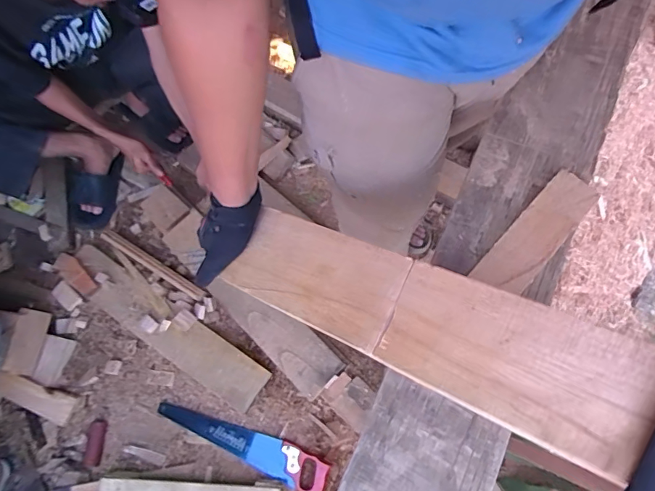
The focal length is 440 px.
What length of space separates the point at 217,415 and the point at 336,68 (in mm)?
946

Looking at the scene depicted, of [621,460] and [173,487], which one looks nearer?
[621,460]

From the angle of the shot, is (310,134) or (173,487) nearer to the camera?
(310,134)

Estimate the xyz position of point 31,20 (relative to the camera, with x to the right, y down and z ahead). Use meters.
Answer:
(-0.737, -0.561, 1.171)

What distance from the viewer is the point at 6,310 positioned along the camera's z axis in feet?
3.891

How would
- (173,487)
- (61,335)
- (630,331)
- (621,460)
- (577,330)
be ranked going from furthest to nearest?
(630,331) → (61,335) → (173,487) → (577,330) → (621,460)

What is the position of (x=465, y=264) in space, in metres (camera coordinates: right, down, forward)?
(0.178, 0.025, 0.560)

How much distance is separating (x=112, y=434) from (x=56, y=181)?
2.352ft

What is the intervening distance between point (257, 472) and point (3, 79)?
3.802 ft

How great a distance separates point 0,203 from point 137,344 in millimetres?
631

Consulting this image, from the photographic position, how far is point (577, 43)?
2.129ft

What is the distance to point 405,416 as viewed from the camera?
1.662ft

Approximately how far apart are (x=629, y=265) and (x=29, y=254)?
1937 millimetres

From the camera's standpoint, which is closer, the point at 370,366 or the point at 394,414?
the point at 394,414

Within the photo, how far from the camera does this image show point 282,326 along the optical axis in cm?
109.8

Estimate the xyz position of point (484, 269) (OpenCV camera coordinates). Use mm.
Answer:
(196, 30, 539)

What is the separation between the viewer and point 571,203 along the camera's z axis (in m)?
0.558

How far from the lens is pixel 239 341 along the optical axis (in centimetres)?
119.3

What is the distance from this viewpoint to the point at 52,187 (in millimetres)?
1301

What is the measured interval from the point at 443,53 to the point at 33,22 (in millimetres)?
1169

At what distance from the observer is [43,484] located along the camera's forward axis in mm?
1130

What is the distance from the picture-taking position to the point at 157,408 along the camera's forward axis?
45.82 inches

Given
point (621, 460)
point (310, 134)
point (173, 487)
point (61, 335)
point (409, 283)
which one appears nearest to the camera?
point (621, 460)
